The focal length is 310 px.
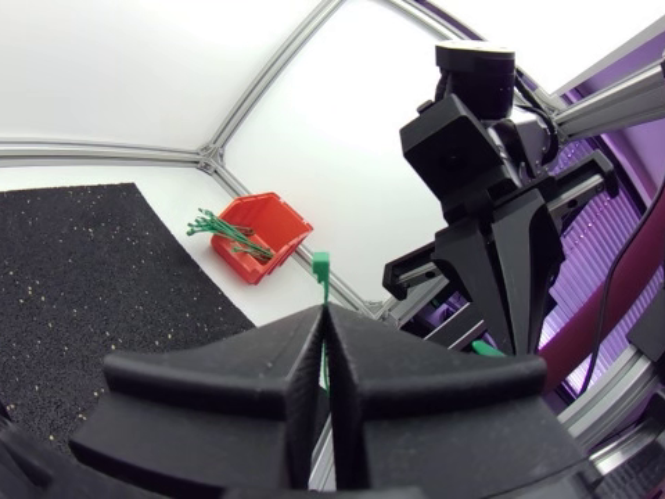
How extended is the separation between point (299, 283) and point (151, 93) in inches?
23.24

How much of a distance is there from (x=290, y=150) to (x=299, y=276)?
358 mm

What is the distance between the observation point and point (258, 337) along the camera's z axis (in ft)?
0.212

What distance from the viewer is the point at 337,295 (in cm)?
86.8

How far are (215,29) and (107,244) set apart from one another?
52.7cm

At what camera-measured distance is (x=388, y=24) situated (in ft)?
2.337

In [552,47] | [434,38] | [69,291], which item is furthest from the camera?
[434,38]

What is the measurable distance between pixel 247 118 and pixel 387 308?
69.3 cm

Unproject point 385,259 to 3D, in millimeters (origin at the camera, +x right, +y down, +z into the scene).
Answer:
(146, 29, 855)

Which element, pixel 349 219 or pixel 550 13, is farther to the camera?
pixel 349 219

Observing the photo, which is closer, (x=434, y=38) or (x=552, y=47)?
(x=552, y=47)

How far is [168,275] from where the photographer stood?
18.31 inches

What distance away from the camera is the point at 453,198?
173mm

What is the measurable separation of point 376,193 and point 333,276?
25.8 centimetres

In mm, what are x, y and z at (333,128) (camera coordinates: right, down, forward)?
(3, -332, 818)

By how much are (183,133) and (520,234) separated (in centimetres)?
85.9

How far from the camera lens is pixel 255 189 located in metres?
0.913

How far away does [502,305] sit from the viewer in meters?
0.125

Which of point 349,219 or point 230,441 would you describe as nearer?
point 230,441

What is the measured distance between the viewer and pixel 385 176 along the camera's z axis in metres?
0.811

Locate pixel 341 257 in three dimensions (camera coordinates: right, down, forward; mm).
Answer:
(25, 22, 886)

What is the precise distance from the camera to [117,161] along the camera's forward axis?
56.9cm

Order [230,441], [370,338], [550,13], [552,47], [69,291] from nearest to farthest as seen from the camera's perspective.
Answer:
[230,441] < [370,338] < [69,291] < [550,13] < [552,47]
